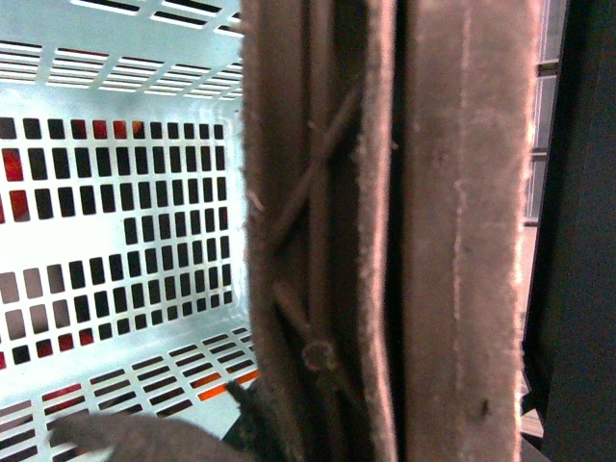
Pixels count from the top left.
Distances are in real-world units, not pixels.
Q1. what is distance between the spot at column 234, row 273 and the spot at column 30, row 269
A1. 6 in

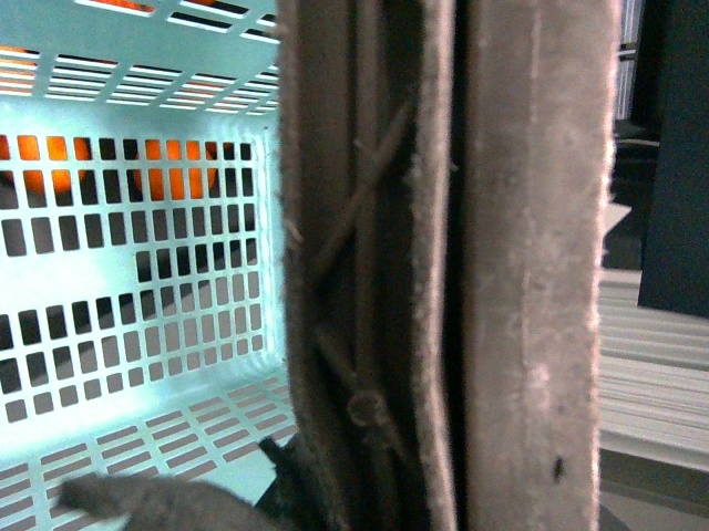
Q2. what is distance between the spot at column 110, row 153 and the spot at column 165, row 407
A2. 7 in

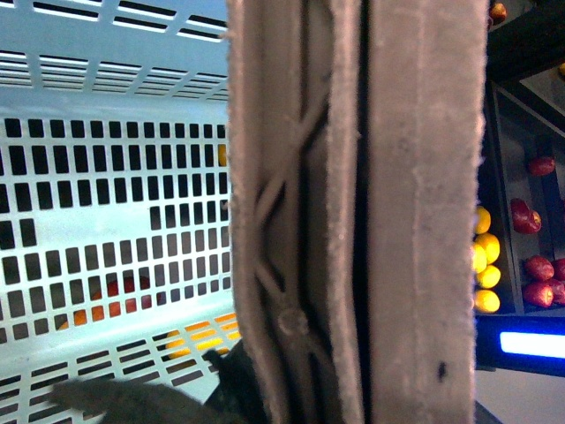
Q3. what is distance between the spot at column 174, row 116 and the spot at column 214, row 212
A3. 4 in

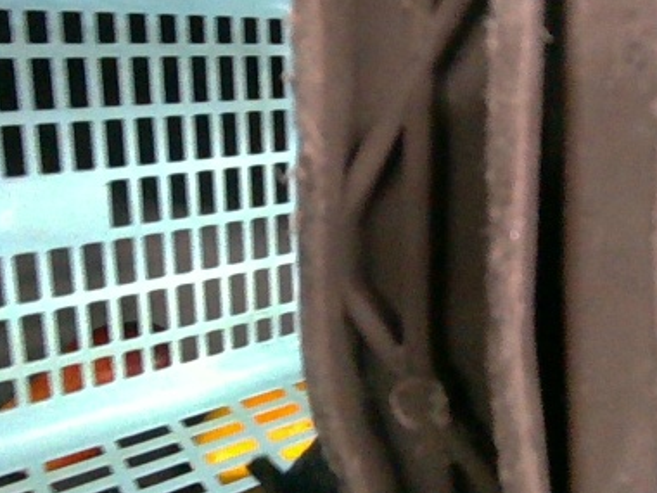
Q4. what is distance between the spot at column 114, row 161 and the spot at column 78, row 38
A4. 2 in

